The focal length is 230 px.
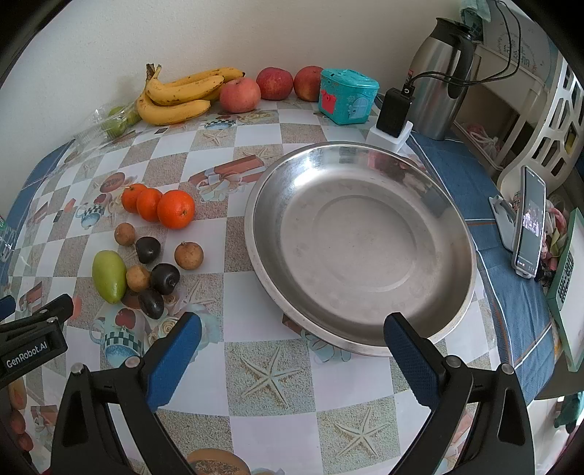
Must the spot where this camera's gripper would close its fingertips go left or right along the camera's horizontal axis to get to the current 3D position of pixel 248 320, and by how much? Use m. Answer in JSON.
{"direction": "left", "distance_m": 0.036}

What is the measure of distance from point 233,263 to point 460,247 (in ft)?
0.766

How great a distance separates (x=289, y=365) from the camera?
6.16 inches

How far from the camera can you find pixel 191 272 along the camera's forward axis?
191mm

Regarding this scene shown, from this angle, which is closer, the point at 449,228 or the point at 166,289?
the point at 166,289

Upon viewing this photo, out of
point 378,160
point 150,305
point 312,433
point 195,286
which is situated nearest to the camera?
point 312,433

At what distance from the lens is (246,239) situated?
0.171m

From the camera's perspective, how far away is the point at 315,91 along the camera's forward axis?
344 millimetres

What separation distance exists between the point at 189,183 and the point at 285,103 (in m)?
0.253

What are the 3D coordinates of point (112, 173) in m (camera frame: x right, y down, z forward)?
(-0.287, -0.126, 0.258)

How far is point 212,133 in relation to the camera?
0.967ft

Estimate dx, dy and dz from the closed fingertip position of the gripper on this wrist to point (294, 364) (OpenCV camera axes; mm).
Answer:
(2, 50, 28)

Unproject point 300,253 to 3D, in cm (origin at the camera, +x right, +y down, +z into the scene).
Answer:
(0.9, 0.1, 20.4)

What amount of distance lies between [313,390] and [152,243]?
0.628 feet

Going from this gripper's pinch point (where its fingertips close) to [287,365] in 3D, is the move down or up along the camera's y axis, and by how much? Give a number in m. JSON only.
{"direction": "down", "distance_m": 0.051}

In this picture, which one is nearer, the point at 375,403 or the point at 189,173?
the point at 375,403

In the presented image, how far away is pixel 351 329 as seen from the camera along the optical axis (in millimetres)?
165

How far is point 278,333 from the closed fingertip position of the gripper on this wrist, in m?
0.050

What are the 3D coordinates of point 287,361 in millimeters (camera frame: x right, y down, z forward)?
(-3, 84, 158)

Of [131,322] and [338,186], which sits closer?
[131,322]

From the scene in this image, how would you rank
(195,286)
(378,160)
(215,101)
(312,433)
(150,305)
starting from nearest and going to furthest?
(312,433) → (150,305) → (195,286) → (378,160) → (215,101)

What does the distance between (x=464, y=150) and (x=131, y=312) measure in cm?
63.0

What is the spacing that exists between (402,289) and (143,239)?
251mm

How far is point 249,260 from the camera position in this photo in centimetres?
19.9

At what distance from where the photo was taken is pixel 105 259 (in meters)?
0.154

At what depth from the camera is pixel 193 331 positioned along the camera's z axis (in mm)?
97

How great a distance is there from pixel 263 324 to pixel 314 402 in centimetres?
7.5
